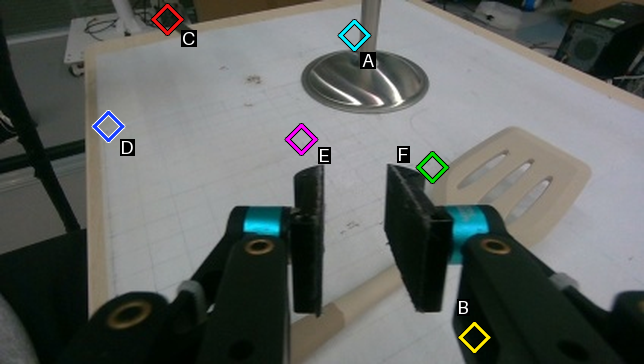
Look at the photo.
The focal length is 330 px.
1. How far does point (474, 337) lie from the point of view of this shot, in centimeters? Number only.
6.5
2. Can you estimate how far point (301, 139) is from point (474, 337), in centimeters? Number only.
26.1
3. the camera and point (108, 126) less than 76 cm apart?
Yes.
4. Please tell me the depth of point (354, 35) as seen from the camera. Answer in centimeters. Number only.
48.2
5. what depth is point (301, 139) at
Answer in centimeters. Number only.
31.2
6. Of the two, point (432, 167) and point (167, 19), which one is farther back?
point (167, 19)
